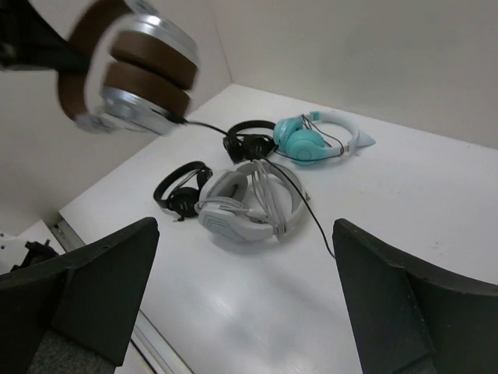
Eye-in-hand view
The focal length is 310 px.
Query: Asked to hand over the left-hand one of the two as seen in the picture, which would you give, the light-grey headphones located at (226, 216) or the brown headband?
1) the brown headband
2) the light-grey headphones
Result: 1
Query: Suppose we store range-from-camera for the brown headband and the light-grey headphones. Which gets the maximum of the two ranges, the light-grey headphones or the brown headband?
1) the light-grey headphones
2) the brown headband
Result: 1
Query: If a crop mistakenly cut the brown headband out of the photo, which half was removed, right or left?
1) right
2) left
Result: 2
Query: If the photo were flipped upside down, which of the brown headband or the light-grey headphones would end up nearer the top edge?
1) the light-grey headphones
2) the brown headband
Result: 1
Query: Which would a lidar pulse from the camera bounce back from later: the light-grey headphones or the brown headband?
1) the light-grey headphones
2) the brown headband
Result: 1
